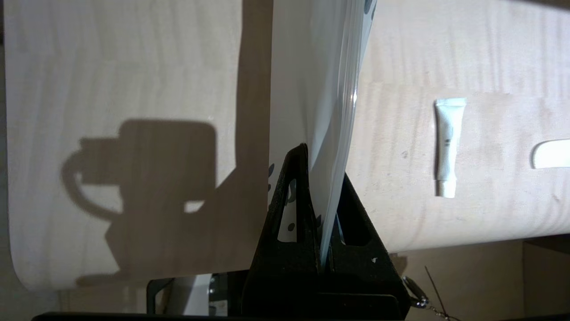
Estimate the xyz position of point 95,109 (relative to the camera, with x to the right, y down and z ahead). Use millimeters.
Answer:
(-100, -30, 149)

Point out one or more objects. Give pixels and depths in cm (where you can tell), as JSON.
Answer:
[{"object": "sheet", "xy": [320, 89]}, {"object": "small white tube", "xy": [448, 147], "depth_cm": 21.2}]

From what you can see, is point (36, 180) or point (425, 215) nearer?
point (36, 180)

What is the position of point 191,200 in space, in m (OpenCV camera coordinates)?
(-0.055, 0.020, 0.166)

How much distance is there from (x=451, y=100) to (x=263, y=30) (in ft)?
0.469

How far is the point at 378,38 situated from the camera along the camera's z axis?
19.8cm

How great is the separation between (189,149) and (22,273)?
10.4 centimetres

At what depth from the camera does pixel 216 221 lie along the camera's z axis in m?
0.171

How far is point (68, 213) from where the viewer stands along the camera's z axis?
0.489 ft

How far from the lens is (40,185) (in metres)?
0.145

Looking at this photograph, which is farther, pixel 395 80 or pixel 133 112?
pixel 395 80

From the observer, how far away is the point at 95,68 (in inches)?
5.84

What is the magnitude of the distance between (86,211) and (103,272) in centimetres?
3.5

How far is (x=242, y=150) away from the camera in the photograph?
0.173 m

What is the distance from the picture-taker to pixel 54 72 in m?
0.143

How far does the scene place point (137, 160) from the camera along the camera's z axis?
157mm

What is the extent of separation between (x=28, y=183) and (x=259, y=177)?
117mm

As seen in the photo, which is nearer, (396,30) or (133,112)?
(133,112)
